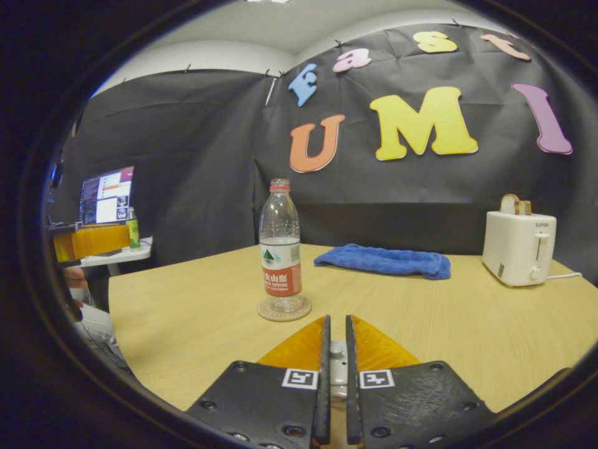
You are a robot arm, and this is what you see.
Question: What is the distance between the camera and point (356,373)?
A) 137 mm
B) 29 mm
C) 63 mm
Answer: C

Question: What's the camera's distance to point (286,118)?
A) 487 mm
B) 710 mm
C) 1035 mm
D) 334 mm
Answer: C

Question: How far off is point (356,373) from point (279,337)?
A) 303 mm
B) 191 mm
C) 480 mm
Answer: B

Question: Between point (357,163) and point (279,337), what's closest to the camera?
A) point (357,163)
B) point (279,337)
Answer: B

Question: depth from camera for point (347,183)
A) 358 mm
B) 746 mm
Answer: B

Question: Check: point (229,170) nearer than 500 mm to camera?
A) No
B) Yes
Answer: A

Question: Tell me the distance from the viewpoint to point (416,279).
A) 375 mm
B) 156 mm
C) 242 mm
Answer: A

